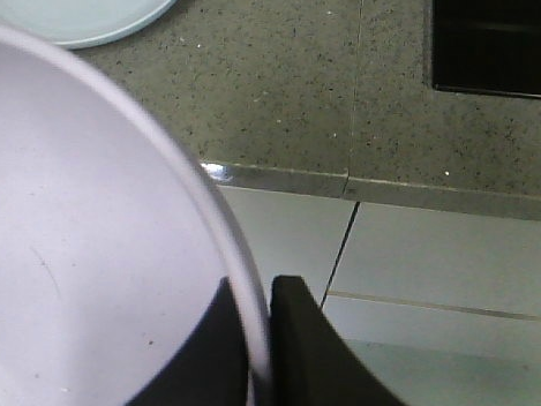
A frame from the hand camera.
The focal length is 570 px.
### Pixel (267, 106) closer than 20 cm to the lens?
No

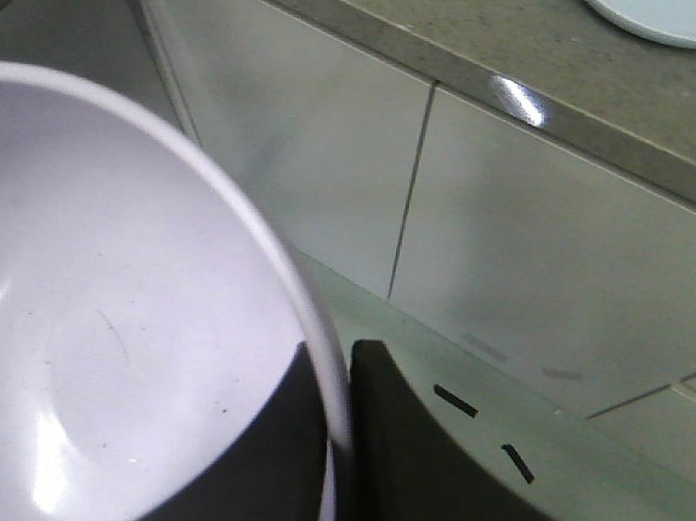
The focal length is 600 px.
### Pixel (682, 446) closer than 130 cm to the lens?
Yes

